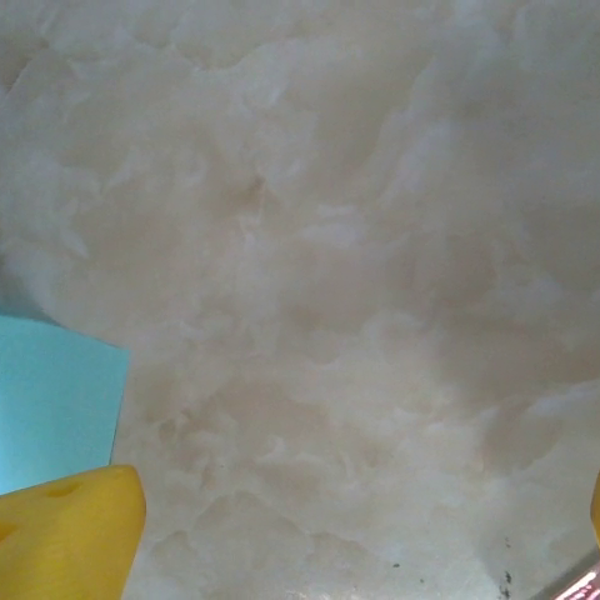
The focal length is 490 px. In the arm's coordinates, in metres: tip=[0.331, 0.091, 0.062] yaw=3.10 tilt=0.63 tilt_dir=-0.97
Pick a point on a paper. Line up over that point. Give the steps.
Paper: at (45, 384)
Where the gripper would land: (441, 434)
Gap right in the picture ~ -0.168 m
Gap up in the picture ~ 0.007 m
Picture right, in the arm's axes = (cos(yaw), sin(yaw)) = (cos(3.10), sin(3.10)) = (-0.999, 0.042)
Picture up, in the arm's axes = (-sin(yaw), cos(yaw)) = (-0.042, -0.999)
Move = gap right * picture right + gap up * picture up = -0.168 * (-0.999, 0.042) + 0.007 * (-0.042, -0.999) = (0.168, -0.014) m
Target = tip + move = (0.331, 0.091) + (0.168, -0.014) = (0.499, 0.077) m
Distance to move = sqrt(0.168**2 + (-0.014)**2) = 0.169 m
Lined up to begin with (within 0.02 m)? 0.169 >= 0.02, so no
